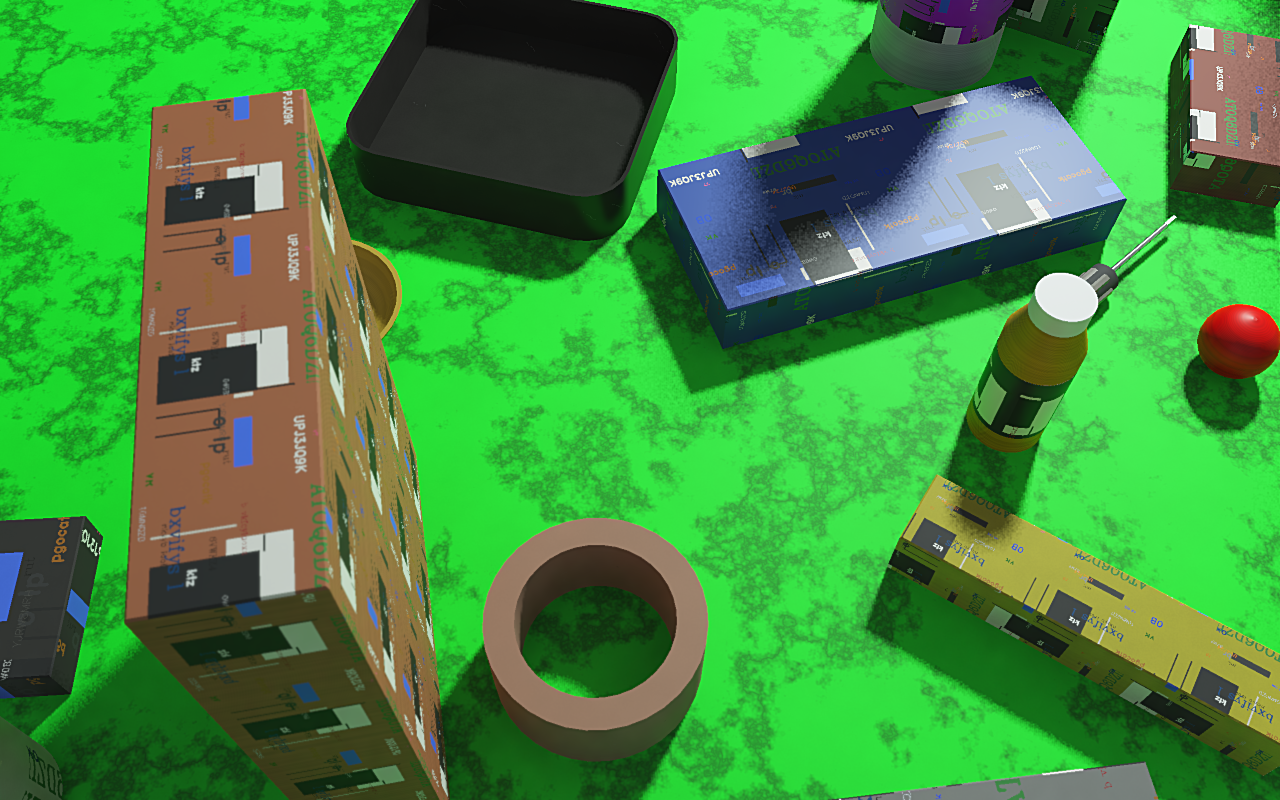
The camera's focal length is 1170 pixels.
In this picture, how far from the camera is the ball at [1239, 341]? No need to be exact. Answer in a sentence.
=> Relative to the camera, the ball at [1239, 341] sits at a depth of 650 millimetres.
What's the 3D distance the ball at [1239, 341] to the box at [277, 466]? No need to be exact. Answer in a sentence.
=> The actual distance between the ball at [1239, 341] and the box at [277, 466] is close to 539 millimetres.
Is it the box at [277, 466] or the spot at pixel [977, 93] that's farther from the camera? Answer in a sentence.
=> Between the box at [277, 466] and the spot at pixel [977, 93], the one lying at greater depth is the spot at pixel [977, 93].
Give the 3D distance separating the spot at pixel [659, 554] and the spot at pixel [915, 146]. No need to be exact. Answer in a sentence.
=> The spot at pixel [659, 554] and the spot at pixel [915, 146] sit about 327 millimetres from each other.
